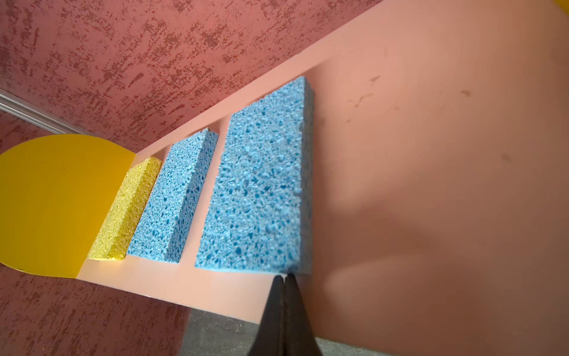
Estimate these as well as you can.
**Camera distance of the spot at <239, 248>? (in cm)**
11

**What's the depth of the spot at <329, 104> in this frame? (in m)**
0.14

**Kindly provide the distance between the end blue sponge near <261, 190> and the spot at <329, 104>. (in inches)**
3

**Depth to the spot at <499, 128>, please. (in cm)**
8

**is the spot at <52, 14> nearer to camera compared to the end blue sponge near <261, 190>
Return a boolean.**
false

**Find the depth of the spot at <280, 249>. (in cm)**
9

